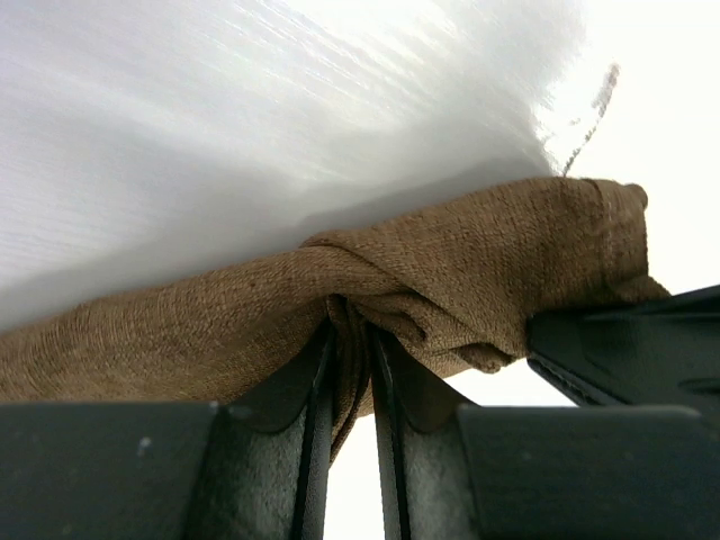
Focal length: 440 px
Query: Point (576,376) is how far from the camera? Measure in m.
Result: about 0.102 m
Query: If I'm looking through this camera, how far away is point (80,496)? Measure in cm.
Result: about 3.0 cm
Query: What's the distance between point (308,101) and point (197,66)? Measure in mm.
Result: about 25 mm
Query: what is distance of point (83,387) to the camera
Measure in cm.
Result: about 12.2 cm
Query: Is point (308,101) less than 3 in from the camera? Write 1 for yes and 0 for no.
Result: 0
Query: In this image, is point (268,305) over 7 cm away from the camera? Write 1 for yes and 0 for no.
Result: 1
